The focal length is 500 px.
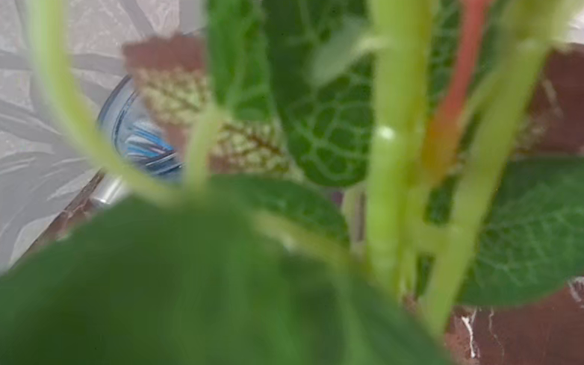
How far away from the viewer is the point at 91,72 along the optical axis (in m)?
0.710

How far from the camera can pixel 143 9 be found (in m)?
0.728

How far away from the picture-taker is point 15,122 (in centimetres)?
67.0

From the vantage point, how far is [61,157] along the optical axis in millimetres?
721

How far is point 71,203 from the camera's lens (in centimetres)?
67.2

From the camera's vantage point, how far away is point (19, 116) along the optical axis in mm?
670
